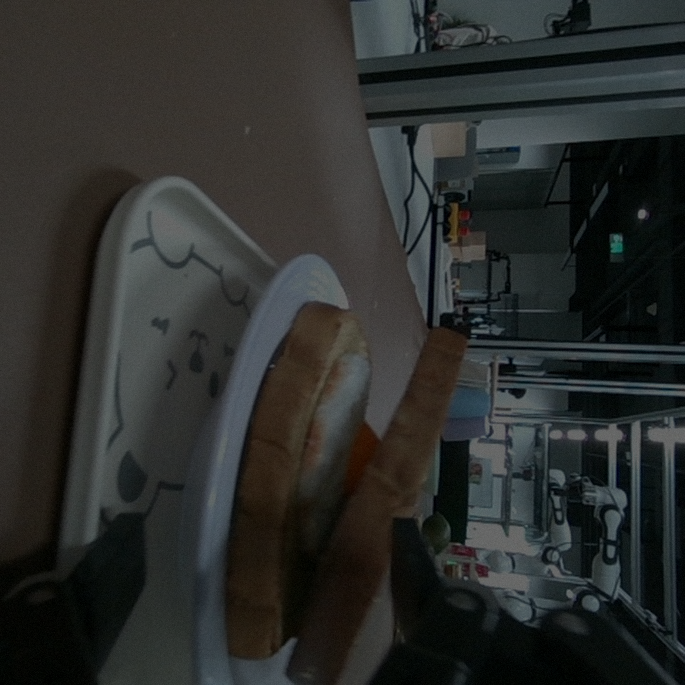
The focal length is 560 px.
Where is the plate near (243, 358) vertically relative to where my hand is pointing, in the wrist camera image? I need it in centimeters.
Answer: Up: 5.9 centimetres
